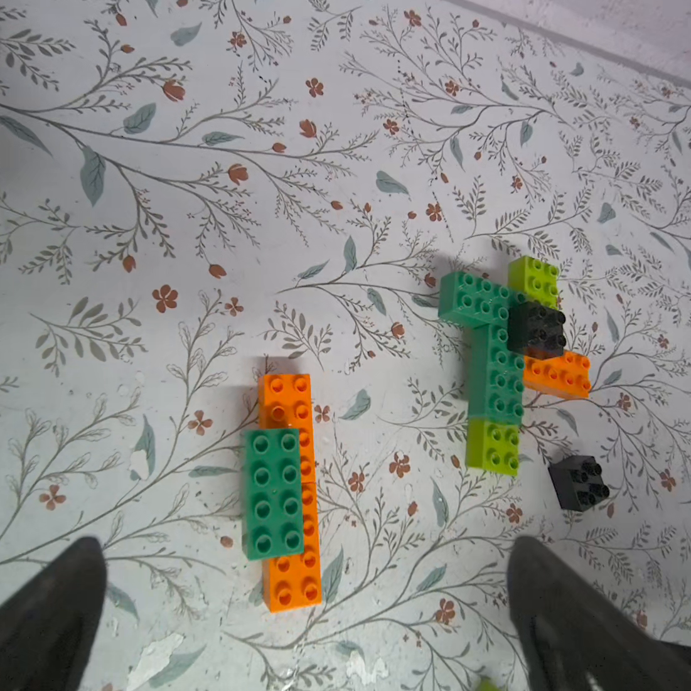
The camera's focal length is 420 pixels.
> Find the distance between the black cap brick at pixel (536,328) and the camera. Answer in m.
The black cap brick at pixel (536,328) sits about 0.306 m away.
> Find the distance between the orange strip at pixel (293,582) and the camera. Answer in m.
The orange strip at pixel (293,582) sits about 0.247 m away.
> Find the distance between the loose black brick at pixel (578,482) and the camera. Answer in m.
The loose black brick at pixel (578,482) sits about 0.331 m away.
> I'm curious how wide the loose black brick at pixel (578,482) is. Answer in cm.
4.1 cm or so.
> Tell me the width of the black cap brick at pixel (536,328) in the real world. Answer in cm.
Probably around 3.9 cm.
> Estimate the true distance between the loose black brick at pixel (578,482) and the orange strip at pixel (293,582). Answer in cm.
About 23.8 cm, straight-line.
